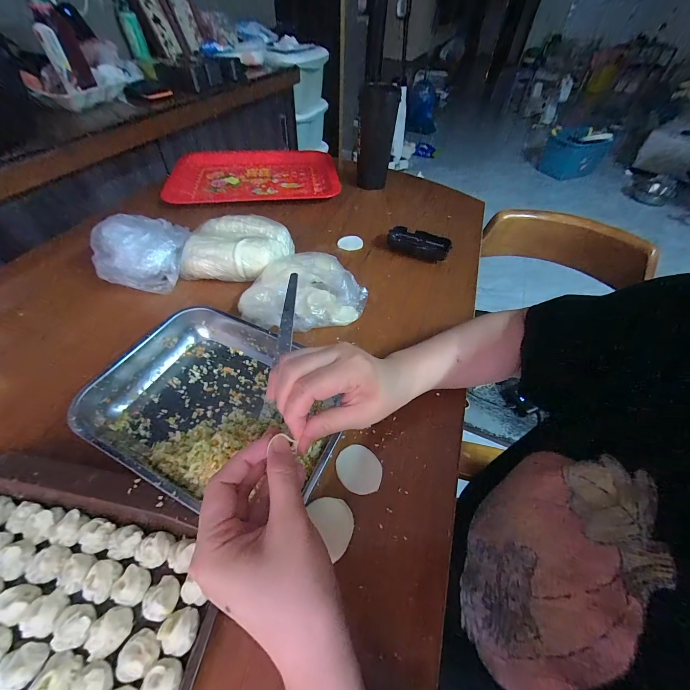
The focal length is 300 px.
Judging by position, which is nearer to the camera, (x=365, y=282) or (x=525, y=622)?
(x=525, y=622)

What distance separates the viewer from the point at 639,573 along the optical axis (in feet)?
0.572

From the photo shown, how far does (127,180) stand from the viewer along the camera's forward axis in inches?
27.67

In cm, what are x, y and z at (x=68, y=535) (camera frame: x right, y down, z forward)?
(-22.9, 15.8, 25.2)

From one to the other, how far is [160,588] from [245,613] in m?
0.117

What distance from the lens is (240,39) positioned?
1159 mm

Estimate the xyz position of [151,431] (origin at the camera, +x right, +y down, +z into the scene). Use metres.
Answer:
(-0.206, 0.092, 0.324)

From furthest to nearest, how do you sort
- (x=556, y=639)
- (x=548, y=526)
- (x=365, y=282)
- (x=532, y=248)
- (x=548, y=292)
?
(x=548, y=292), (x=532, y=248), (x=365, y=282), (x=548, y=526), (x=556, y=639)

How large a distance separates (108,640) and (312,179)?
0.823 metres

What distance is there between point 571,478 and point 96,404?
443mm

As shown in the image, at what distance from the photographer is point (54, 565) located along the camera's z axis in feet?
0.779

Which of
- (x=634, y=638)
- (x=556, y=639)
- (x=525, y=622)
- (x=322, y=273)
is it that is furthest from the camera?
(x=322, y=273)

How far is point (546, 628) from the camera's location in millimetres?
198

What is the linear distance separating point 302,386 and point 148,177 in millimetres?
836

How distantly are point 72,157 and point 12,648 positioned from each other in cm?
77.9

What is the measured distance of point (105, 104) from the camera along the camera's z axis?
2.442ft

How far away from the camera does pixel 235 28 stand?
1132 mm

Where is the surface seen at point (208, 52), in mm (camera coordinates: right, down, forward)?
(-467, -1001, 1039)

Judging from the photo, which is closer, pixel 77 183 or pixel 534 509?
pixel 534 509

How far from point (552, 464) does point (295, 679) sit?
0.777 ft

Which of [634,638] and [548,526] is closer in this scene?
[634,638]

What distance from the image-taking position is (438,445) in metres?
0.330

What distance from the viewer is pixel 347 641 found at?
15.8 cm
